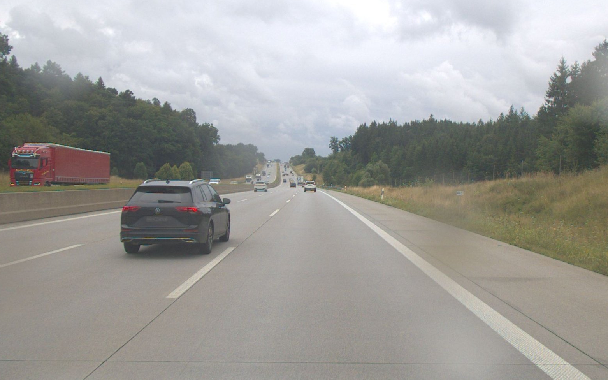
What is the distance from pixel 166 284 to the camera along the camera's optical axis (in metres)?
9.31

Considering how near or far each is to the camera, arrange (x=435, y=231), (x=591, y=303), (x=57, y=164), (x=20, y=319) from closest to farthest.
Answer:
(x=20, y=319)
(x=591, y=303)
(x=435, y=231)
(x=57, y=164)

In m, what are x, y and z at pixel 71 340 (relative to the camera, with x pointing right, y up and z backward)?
(-2.19, -1.35, -6.04)

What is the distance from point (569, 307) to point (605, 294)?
129 cm

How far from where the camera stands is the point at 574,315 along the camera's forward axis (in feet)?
23.8

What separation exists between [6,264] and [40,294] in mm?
3443

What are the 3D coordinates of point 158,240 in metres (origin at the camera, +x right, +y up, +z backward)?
(-2.29, -0.75, -10.01)

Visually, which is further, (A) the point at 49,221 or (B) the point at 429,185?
(B) the point at 429,185

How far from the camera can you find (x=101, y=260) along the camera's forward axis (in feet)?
35.7

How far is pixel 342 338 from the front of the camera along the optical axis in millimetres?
6127

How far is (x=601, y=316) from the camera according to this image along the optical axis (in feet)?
23.7

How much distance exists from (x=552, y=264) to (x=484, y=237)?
5.57 meters

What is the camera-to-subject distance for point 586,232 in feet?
63.6

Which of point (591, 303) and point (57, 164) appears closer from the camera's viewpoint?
point (591, 303)

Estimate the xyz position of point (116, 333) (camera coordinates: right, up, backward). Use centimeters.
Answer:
(-184, -134, -630)

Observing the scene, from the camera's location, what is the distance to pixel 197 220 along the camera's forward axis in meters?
11.1

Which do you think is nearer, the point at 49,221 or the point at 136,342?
the point at 136,342

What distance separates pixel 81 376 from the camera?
4945 millimetres

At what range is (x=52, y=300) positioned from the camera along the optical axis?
797cm

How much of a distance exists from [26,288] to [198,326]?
3576 mm

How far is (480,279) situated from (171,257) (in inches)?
234

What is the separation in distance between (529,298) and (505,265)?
3300 millimetres

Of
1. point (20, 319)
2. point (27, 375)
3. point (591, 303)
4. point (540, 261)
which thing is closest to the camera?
point (27, 375)
